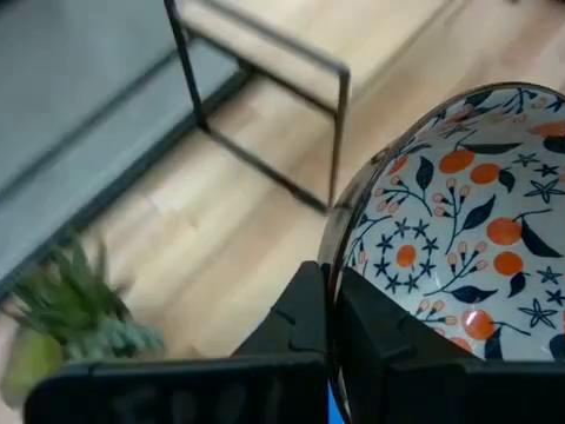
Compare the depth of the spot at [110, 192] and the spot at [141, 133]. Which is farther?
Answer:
the spot at [141, 133]
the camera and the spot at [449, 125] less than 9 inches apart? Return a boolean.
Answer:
true
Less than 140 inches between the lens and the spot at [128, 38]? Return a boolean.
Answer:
true
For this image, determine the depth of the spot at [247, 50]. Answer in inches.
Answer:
12.6 inches
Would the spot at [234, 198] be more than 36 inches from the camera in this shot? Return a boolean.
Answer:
false
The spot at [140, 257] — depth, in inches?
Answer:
17.3 inches
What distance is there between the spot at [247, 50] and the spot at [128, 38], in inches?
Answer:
75.7 inches
